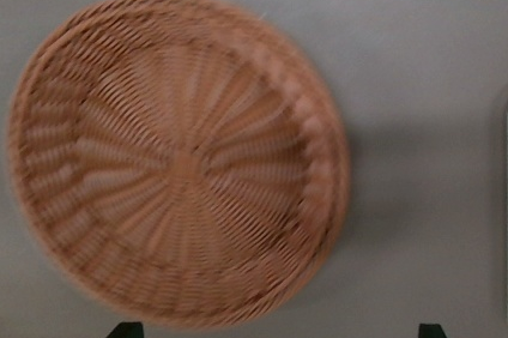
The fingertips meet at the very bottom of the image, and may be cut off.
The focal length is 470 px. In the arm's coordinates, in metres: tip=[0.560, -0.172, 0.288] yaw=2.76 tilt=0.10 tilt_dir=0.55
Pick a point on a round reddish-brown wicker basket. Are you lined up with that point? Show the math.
Round reddish-brown wicker basket: at (179, 149)
Spot straight below the gripper: (319, 173)
Offset right in the image ≈ -0.131 m
Offset up in the image ≈ 0.015 m
Image right, in the arm's axes = (cos(yaw), sin(yaw)) = (cos(2.76), sin(2.76)) = (-0.928, 0.372)
Image up, in the arm's axes = (-sin(yaw), cos(yaw)) = (-0.372, -0.928)
Move = offset right × image right + offset up × image up = -0.131 × (-0.928, 0.372) + 0.015 × (-0.372, -0.928) = (0.116, -0.063) m
New position = tip + move = (0.560, -0.172) + (0.116, -0.063) = (0.676, -0.235) m
Distance to move = √(0.116² + (-0.063)²) = 0.132 m
Lined up (within 0.02 m)? 0.132 ≥ 0.02, so no
